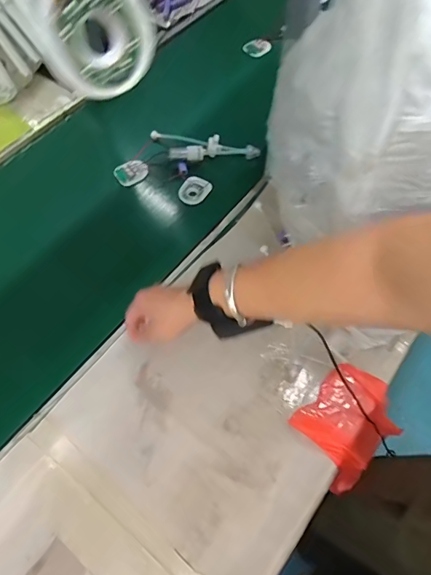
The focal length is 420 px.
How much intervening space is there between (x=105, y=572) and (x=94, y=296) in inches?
17.60

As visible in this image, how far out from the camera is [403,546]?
1.703ft

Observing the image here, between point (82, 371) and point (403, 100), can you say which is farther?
point (82, 371)

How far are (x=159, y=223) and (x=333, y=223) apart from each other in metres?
0.429

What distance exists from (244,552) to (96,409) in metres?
0.248

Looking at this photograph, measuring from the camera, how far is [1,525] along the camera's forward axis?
1.606 ft

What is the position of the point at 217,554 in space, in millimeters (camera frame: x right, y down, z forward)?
(2, 304, 473)

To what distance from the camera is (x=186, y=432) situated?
0.545 metres

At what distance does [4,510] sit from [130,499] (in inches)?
5.81

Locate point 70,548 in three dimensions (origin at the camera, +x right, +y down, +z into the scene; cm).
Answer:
(-16.9, 30.3, 48.3)

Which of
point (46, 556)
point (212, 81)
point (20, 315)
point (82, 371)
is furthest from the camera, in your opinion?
point (212, 81)

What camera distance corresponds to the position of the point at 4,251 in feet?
2.413

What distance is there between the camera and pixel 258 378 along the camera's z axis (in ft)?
1.865

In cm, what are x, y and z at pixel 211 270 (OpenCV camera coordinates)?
(-0.4, -1.7, 42.1)

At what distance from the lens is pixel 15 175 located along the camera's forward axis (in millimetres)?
744

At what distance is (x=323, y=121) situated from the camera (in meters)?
0.373

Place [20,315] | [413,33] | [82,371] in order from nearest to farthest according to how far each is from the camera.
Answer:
1. [413,33]
2. [82,371]
3. [20,315]

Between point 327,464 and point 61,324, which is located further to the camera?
point 61,324

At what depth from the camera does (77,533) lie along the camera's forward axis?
1.606 ft

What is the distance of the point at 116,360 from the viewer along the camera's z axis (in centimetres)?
56.9

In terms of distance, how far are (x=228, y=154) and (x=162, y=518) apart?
1.979 feet

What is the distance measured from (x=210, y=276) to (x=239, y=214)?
12.43 inches

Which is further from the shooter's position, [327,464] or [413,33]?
[327,464]
